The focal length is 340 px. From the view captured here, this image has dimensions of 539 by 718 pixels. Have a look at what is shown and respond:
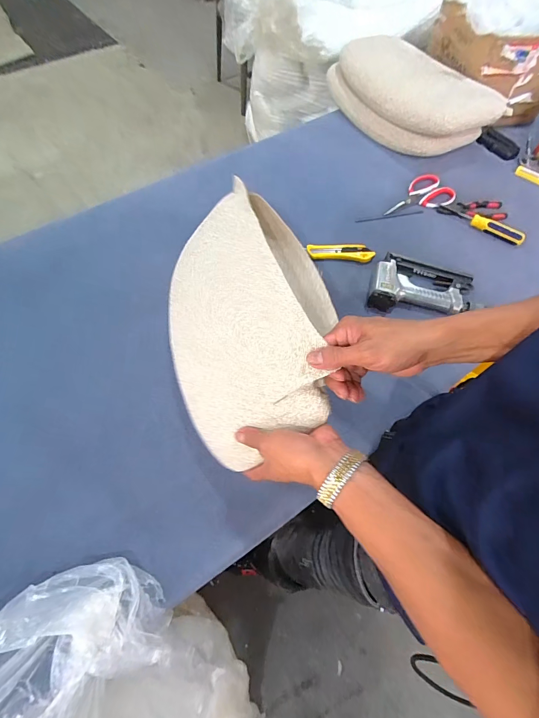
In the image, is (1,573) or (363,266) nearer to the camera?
(1,573)

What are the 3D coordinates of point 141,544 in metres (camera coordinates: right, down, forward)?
(-0.175, 0.254, 0.462)

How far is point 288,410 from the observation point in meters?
0.384

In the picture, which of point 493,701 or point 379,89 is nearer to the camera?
point 493,701

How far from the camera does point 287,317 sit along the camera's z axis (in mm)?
396

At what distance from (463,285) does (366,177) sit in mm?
375

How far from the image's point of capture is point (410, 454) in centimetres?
40.5

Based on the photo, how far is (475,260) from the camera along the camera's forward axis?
0.742 metres

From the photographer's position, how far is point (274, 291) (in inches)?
16.39

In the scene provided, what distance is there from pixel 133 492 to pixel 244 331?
0.954 ft

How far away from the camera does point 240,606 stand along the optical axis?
3.376 ft

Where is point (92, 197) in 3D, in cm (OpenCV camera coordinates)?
(-103.3, -93.8, 196.7)

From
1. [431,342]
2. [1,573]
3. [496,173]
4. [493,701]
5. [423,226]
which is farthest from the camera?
[496,173]

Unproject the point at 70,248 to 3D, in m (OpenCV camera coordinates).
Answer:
(-0.394, -0.218, 0.669)

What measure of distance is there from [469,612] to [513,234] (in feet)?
2.568

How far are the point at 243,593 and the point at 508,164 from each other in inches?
55.83

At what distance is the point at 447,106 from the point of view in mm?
758

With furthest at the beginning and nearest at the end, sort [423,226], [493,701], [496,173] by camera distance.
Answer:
[496,173]
[423,226]
[493,701]

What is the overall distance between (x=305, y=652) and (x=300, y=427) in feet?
3.341

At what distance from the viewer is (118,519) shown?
47.7 cm

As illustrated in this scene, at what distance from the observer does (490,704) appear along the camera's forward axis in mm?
225

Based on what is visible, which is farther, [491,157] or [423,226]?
[491,157]

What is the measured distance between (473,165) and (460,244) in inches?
10.64
